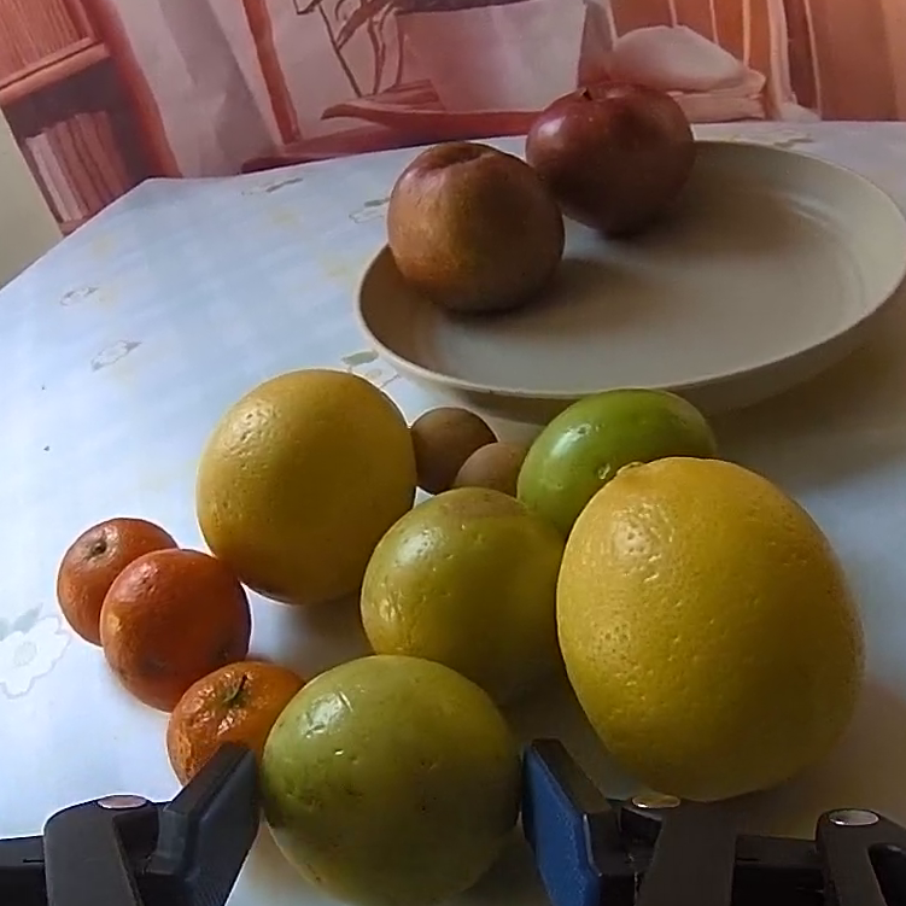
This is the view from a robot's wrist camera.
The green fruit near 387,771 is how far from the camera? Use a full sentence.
The distance between the lens and the green fruit near 387,771 is 12.7 centimeters.
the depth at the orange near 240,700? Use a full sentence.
The estimated depth of the orange near 240,700 from the camera is 18.2 centimeters.
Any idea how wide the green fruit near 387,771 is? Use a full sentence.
The span of the green fruit near 387,771 from edge to edge is 4.0 centimeters.
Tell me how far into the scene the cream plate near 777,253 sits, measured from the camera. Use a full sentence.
The cream plate near 777,253 appears at a camera distance of 29.5 centimeters.
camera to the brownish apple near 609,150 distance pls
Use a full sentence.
The camera is separated from the brownish apple near 609,150 by 30.4 centimeters.
